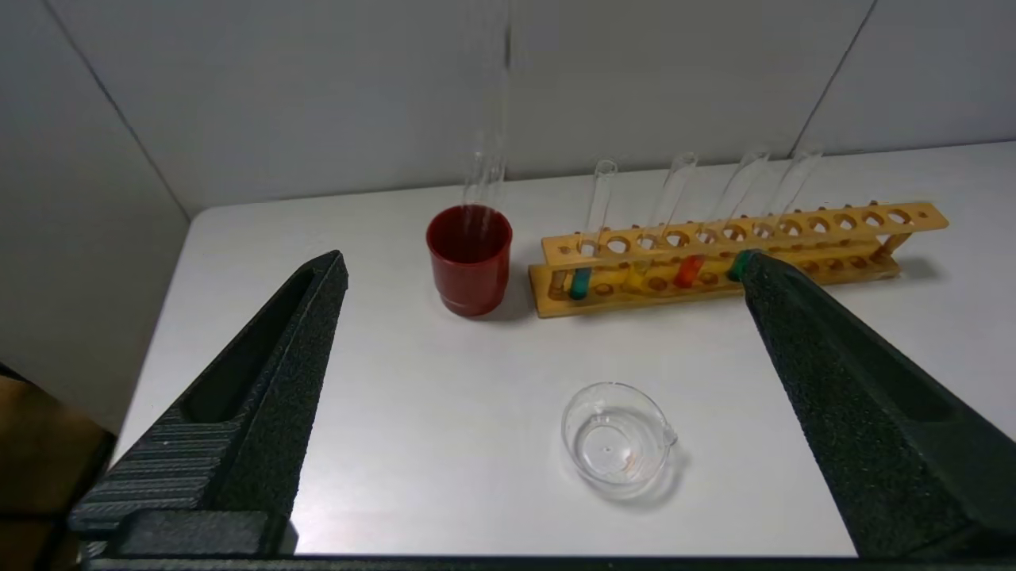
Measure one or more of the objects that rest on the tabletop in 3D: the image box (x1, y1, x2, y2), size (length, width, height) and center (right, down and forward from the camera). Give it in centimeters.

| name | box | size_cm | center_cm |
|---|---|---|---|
| red cup | [426, 205, 513, 316] | [8.4, 8.0, 8.1] | [-3.5, -2.1, 51.4] |
| wooden test tube rack | [529, 201, 949, 317] | [40.3, 9.0, 8.4] | [22.5, -4.7, 53.6] |

